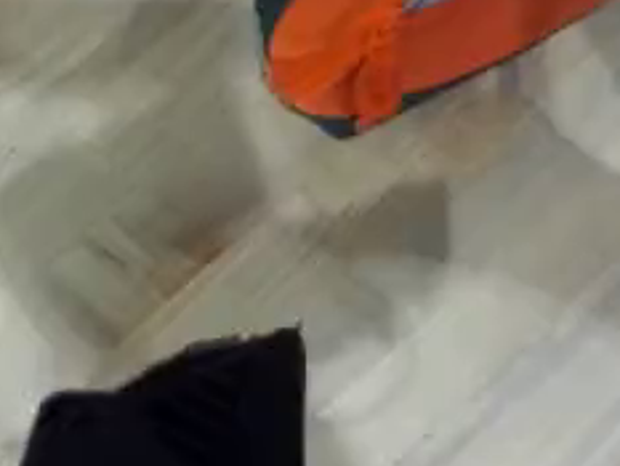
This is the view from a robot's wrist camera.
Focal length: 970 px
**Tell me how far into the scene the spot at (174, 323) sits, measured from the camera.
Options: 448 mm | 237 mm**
448 mm

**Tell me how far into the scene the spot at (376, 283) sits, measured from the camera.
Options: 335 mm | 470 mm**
470 mm

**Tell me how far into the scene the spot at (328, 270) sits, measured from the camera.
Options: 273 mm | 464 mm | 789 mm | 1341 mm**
464 mm

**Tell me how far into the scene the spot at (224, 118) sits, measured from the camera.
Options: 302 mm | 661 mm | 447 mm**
447 mm

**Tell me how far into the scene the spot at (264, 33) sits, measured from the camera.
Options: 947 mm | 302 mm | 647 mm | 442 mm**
442 mm

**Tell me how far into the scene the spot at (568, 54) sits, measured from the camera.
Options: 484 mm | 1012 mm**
484 mm

